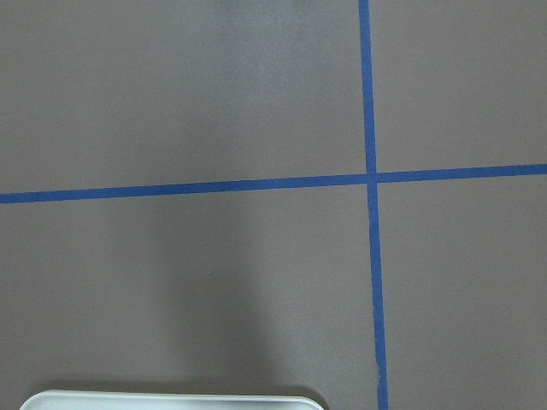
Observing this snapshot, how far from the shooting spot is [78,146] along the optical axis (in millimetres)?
391

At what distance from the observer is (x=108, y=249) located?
39.0 cm

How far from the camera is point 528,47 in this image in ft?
1.291

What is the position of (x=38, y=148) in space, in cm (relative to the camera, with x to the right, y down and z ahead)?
(-23.4, -5.5, 39.0)

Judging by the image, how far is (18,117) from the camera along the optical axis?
0.390 meters

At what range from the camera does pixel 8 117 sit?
390 millimetres

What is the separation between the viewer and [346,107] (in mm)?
392

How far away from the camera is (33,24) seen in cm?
39.1

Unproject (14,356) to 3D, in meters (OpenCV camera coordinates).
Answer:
(-0.256, 0.152, 0.389)

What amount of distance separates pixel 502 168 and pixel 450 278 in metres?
0.121

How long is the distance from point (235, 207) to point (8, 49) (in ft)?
0.908

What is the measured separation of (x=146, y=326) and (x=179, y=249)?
0.083 meters

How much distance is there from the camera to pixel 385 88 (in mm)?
392

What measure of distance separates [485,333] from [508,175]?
15.9 centimetres

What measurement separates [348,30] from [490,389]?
1.262 feet

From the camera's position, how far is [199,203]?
39.1 centimetres

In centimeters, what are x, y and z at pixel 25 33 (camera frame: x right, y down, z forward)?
(-24.8, -17.0, 39.1)
